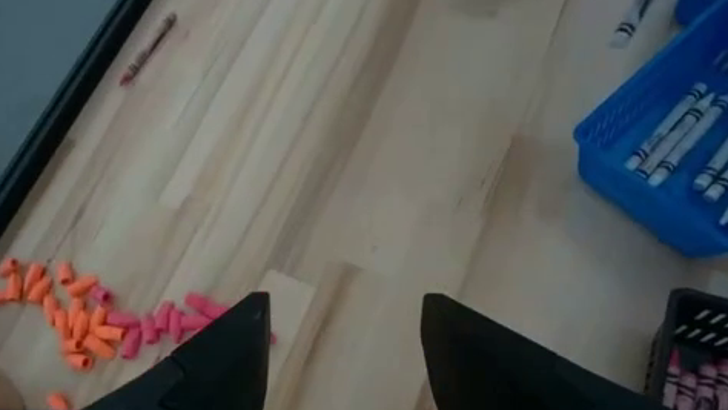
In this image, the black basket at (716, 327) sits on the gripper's right.
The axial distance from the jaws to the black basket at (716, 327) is 14.0 centimetres.
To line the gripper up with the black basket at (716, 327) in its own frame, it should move 21.6 centimetres right and 8.7 centimetres down.
